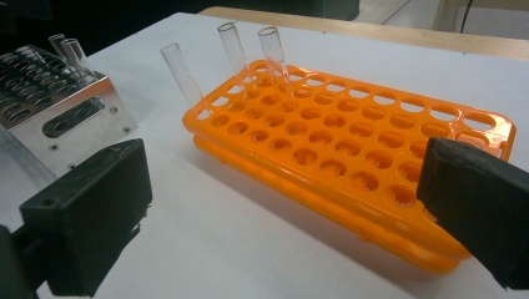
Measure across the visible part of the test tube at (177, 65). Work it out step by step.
Actual size ~ 5.2 cm
Edges: (168, 46), (196, 102)
Apparent size = sqrt((196 - 168)**2 + (102 - 46)**2) = 63 px
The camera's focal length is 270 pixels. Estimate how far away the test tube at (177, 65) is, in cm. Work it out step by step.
Depth = focal length * actual size / apparent size = 270 * 5.2 / 63 = 22.3 cm
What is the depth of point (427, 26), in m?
1.844
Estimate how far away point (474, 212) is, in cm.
6.8
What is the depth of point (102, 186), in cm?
6.4
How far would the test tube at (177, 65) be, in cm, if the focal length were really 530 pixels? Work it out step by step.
Depth = focal length * actual size / apparent size = 530 * 5.2 / 63 = 43.7 cm
